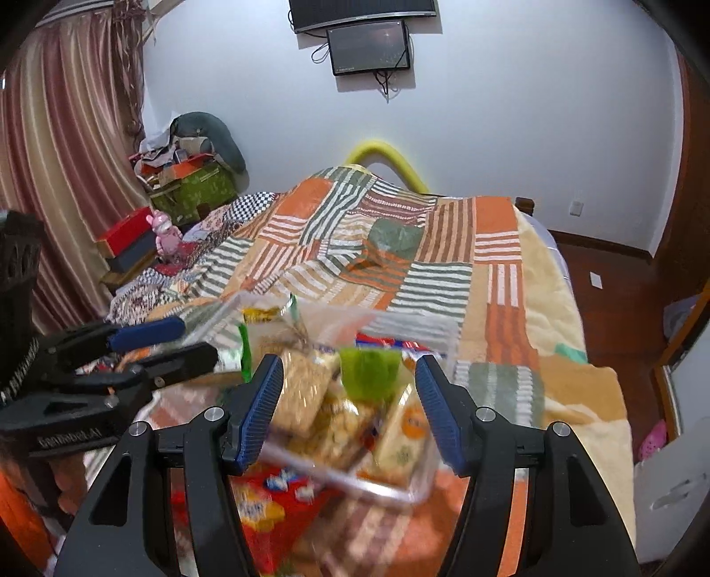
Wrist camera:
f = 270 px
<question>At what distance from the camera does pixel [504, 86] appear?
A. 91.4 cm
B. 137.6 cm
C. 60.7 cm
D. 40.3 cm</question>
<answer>A</answer>
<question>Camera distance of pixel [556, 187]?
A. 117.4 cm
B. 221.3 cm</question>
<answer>A</answer>
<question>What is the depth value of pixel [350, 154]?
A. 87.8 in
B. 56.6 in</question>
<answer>B</answer>
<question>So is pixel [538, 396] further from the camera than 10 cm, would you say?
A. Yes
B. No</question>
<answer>A</answer>
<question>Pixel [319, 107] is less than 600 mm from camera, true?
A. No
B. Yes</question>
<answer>A</answer>
